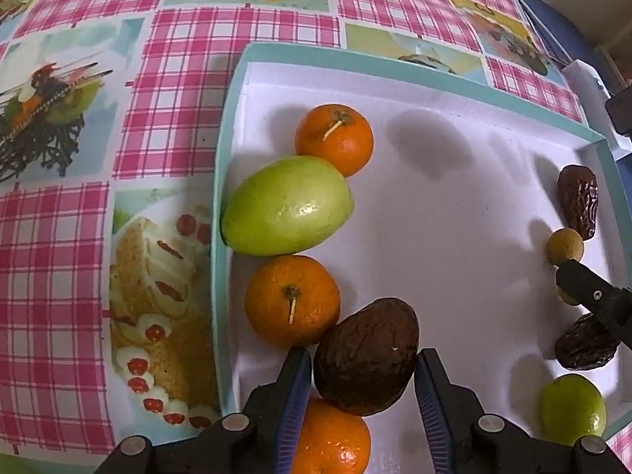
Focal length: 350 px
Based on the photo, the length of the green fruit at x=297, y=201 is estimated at 5.2 cm.
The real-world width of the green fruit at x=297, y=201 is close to 3.5 cm.
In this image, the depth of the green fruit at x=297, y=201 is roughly 12.5 cm.
